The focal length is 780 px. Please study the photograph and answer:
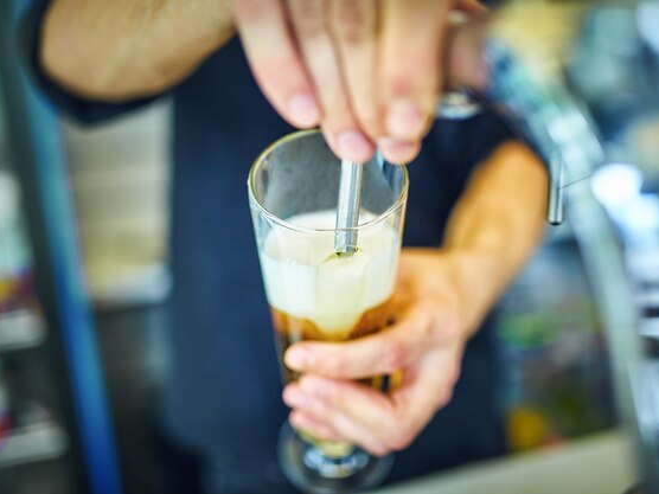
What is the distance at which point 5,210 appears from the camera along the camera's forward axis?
1798mm

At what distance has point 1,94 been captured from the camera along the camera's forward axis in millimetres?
1560

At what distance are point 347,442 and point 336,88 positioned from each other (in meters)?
0.32

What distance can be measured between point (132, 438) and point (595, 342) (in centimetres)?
121

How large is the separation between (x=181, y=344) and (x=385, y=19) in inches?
27.3

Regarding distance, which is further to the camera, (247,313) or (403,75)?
(247,313)

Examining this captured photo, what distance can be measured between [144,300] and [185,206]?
3.59 ft

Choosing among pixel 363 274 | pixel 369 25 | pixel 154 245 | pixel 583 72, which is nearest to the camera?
pixel 369 25

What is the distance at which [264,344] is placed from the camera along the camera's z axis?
3.09 ft

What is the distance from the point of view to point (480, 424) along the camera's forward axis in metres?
1.07

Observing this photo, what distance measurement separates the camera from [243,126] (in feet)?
2.33

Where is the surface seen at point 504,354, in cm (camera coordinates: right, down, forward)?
(43, 26, 189)

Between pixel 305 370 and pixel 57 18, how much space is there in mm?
400

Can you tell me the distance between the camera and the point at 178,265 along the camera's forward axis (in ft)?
3.37

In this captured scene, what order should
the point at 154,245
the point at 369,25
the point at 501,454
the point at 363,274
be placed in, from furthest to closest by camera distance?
the point at 154,245
the point at 501,454
the point at 363,274
the point at 369,25

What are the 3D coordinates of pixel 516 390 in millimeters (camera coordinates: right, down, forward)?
(449, 345, 1858)

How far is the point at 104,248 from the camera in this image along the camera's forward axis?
1998 millimetres

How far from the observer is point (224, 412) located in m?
1.02

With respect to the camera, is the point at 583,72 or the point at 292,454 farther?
the point at 583,72

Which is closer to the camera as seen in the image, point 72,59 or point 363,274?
point 363,274

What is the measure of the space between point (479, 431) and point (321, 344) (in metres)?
0.61

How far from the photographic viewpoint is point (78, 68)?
2.49 ft

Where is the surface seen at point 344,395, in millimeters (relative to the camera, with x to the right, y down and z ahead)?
(11, 111, 579)
